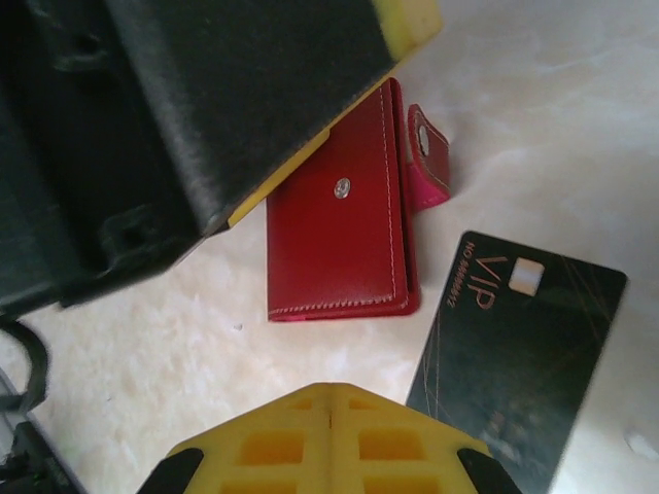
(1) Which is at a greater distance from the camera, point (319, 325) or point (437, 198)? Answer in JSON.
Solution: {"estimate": "point (319, 325)"}
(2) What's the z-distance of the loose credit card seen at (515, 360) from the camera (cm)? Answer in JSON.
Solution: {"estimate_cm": 13.7}
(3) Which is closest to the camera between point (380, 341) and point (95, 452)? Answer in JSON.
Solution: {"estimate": "point (380, 341)"}
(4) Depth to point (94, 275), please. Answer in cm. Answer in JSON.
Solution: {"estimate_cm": 5.2}
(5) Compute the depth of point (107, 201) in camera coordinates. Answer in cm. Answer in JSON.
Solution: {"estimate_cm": 5.5}
